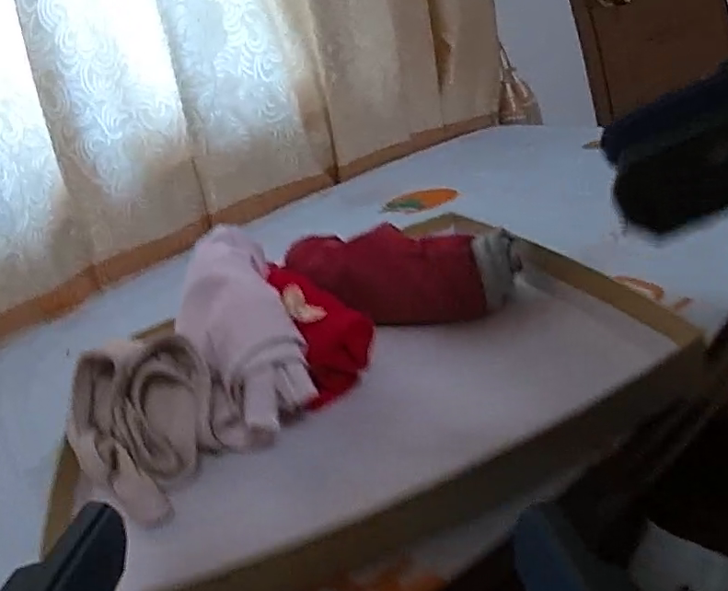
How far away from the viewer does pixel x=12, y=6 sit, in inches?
Approximately 18.4 in.
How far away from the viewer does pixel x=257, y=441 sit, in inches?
Approximately 10.6 in.
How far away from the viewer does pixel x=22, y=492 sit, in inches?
Approximately 11.4 in.
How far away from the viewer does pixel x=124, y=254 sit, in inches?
Approximately 25.0 in.
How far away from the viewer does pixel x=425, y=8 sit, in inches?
Approximately 29.2 in.
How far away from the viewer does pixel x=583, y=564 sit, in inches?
Approximately 3.3 in.
